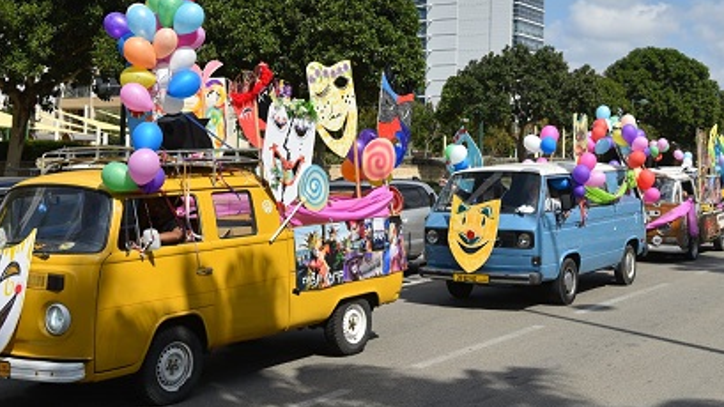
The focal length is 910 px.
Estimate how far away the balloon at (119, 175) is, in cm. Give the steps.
Opposite edges: (103, 185), (136, 185)
Actual size ≈ 26.8 cm
Size in the image = 136 - 103 = 33 px
Depth = focal length × actual size / size in the image = 910 × 26.8 / 33 = 739.0 cm
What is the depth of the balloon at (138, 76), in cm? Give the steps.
Opposite edges: (120, 74), (156, 79)
Actual size ≈ 34.5 cm
Size in the image = √((156 - 120)² + (79 - 74)²) = 36 px
Depth = focal length × actual size / size in the image = 910 × 34.5 / 36 = 872.1 cm
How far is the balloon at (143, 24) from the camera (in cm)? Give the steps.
Opposite edges: (141, 3), (141, 37)
Actual size ≈ 33.2 cm
Size in the image = 37 - 3 = 34 px
Depth = focal length × actual size / size in the image = 910 × 33.2 / 34 = 888.6 cm
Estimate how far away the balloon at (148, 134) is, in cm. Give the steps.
Opposite edges: (131, 136), (162, 136)
Actual size ≈ 26.5 cm
Size in the image = 162 - 131 = 31 px
Depth = focal length × actual size / size in the image = 910 × 26.5 / 31 = 777.9 cm
